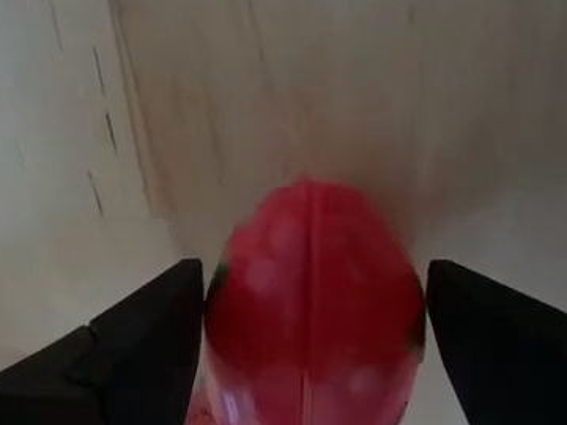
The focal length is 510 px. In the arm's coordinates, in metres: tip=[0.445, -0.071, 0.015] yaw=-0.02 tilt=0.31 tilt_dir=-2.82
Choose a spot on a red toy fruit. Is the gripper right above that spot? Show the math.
Red toy fruit: pixel (317, 296)
Spot straight below the gripper: (317, 287)
Error right in the image ~ 0.004 m
Error up in the image ~ 0.011 m
Image right, in the arm's axes = (cos(yaw), sin(yaw)) = (cos(-0.02), sin(-0.02)) = (1.000, -0.020)
Image up, in the arm's axes = (-sin(yaw), cos(yaw)) = (0.020, 1.000)
Move = error right * image right + error up * image up = 0.004 * (1.000, -0.020) + 0.011 * (0.020, 1.000) = (0.004, 0.011) m
New position = tip + move = (0.445, -0.071) + (0.004, 0.011) = (0.449, -0.060) m
Length of the move = sqrt(0.004**2 + 0.011**2) = 0.012 m
Lined up (within 0.02 m)? 0.012 < 0.02, so yes
